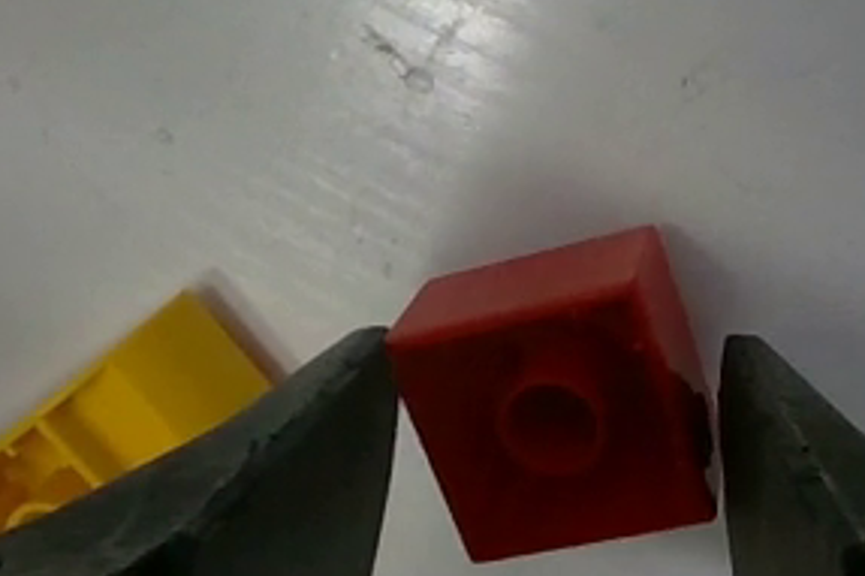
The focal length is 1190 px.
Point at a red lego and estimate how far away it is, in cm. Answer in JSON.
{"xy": [550, 366], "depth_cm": 13.6}
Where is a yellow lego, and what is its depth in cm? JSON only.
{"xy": [182, 375], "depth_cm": 15.7}
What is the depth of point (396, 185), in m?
0.154
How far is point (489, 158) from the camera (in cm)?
15.0
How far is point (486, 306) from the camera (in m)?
0.140
